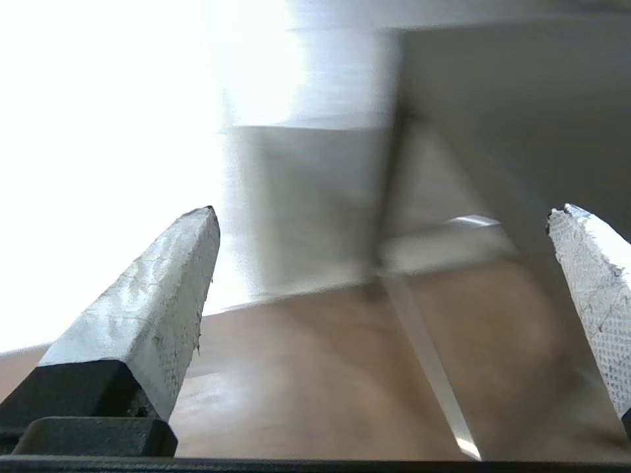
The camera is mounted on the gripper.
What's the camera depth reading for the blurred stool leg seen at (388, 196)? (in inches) 28 in
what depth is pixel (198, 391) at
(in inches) 30 in
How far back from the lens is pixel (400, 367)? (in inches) 31 in
